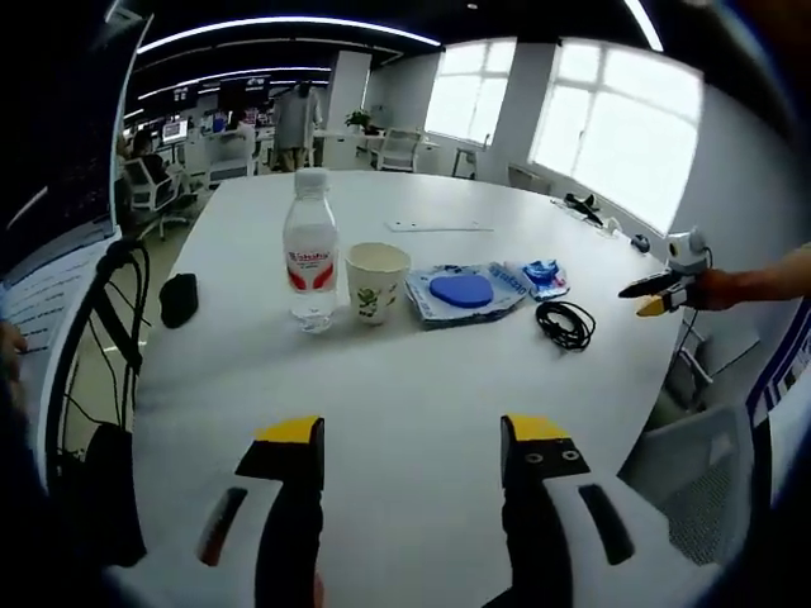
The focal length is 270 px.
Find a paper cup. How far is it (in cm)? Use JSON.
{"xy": [375, 291], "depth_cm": 28.3}
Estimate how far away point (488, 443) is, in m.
0.221
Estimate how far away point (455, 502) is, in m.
0.172
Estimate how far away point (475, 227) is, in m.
0.662
